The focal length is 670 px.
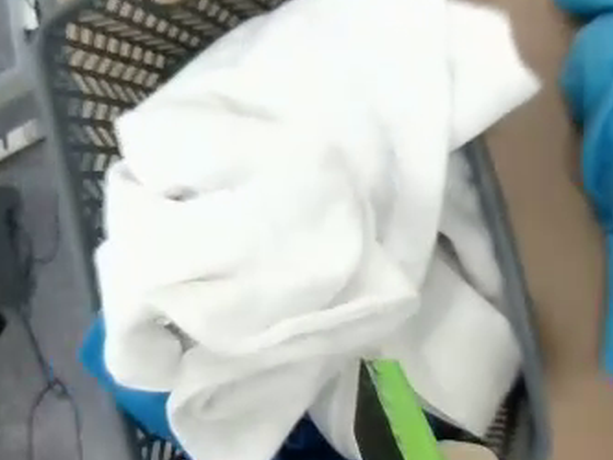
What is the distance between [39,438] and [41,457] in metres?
0.06

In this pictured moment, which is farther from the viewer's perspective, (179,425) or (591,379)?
(591,379)

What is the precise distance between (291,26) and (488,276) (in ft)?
0.49

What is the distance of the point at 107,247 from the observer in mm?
317

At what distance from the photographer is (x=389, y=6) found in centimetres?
26.7

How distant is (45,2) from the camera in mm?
1664

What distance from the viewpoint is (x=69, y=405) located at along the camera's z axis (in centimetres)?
169.0

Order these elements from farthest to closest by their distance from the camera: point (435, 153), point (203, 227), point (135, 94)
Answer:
point (135, 94), point (203, 227), point (435, 153)

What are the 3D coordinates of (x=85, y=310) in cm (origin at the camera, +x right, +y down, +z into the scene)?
(-56.7, 21.1, 165.8)

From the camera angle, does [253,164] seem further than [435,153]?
Yes

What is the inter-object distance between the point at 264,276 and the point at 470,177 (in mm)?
97

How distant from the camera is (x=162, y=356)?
0.946 ft

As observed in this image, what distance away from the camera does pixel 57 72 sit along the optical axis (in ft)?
1.23

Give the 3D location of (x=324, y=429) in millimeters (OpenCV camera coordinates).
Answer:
(11, 96, 316)

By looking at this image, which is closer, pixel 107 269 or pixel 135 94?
pixel 107 269

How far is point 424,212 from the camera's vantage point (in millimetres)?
263

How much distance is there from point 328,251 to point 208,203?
6.2 cm

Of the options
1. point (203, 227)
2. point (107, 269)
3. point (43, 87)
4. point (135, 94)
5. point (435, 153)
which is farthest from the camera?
point (135, 94)

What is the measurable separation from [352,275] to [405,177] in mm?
44

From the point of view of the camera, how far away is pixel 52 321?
67.24 inches

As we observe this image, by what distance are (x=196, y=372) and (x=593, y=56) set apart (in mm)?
249

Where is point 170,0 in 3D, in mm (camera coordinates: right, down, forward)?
(-80, -139, 382)

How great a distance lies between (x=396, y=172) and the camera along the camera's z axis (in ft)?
0.87
